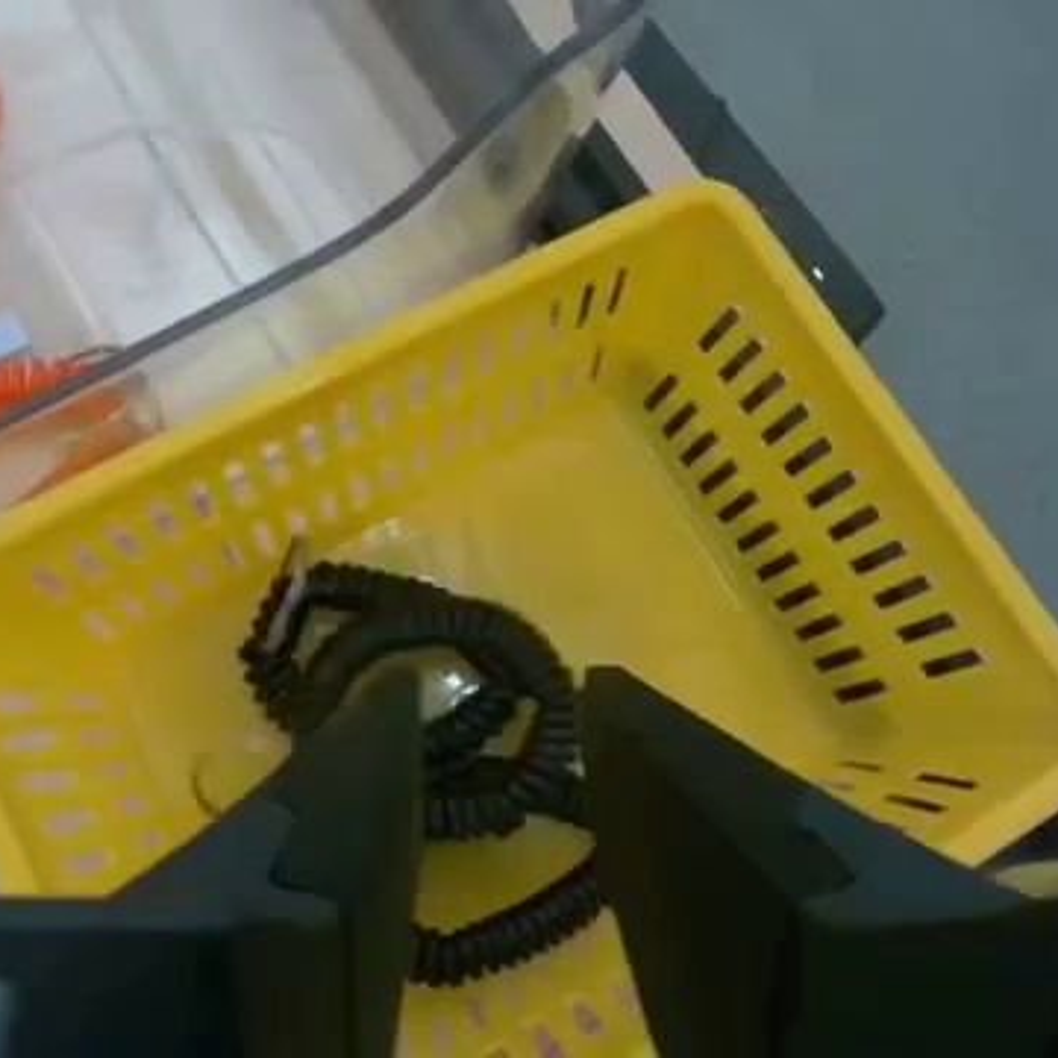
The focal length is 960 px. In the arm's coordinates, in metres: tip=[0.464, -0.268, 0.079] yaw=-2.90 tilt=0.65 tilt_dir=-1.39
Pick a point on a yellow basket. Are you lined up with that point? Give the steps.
Yellow basket: pixel (850, 530)
Spot straight below the gripper: (453, 741)
Gap right in the picture ~ 0.067 m
Gap up in the picture ~ 0.034 m
Picture right, in the arm's axes = (cos(yaw), sin(yaw)) = (cos(-2.90), sin(-2.90)) = (-0.971, -0.239)
Picture up, in the arm's axes = (-sin(yaw), cos(yaw)) = (0.239, -0.971)
Move = gap right * picture right + gap up * picture up = 0.067 * (-0.971, -0.239) + 0.034 * (0.239, -0.971) = (-0.057, -0.049) m
New position = tip + move = (0.464, -0.268) + (-0.057, -0.049) = (0.407, -0.317) m
Length of the move = sqrt((-0.057)**2 + (-0.049)**2) = 0.075 m
Lined up (within 0.02 m)? 0.075 >= 0.02, so no
